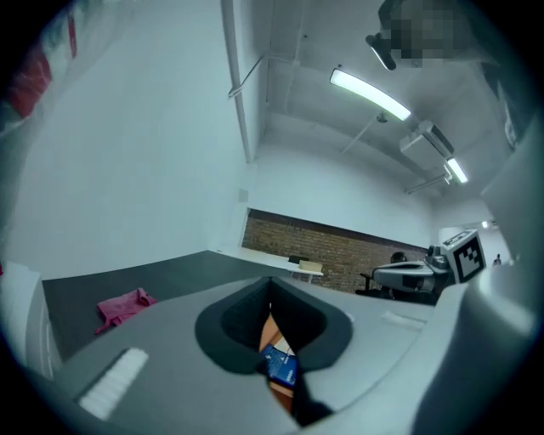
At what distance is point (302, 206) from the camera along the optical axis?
199.1 cm

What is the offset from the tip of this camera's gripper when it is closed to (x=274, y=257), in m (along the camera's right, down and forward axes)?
(0.062, 0.491, 1.492)

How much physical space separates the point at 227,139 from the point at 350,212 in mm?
2128

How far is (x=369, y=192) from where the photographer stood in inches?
82.07

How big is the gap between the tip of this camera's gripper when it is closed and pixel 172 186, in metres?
0.677

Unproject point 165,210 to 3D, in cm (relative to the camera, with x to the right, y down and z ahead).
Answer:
(-50.3, -2.5, 53.3)

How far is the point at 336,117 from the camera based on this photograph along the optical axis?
5.405ft

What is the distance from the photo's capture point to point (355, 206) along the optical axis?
2032mm

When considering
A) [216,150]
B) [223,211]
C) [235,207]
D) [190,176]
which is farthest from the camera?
[235,207]

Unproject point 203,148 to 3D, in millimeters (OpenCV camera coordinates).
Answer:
(-410, -425, 713)

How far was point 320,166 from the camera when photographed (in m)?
2.101

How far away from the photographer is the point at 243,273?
2.483 feet

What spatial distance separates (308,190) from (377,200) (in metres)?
1.476

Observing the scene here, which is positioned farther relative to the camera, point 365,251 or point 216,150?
point 365,251

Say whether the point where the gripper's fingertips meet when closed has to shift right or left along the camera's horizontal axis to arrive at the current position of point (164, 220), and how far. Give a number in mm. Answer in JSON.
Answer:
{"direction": "left", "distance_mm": 522}

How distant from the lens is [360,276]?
1.962 metres

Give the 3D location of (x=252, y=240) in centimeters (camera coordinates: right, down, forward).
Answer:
(-24.7, 39.9, 198.6)

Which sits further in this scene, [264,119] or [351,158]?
[351,158]

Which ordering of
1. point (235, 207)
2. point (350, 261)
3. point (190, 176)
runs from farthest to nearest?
point (350, 261), point (235, 207), point (190, 176)

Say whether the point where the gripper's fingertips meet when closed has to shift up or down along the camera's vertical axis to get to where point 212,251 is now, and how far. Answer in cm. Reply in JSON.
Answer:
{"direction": "down", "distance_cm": 28.0}

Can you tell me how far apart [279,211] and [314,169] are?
0.961m

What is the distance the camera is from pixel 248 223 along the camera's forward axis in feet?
6.644

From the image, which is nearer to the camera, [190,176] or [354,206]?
[190,176]

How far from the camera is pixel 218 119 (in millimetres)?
752

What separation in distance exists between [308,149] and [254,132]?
3.508 feet

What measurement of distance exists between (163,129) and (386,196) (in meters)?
3.314

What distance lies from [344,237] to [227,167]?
2.117 m
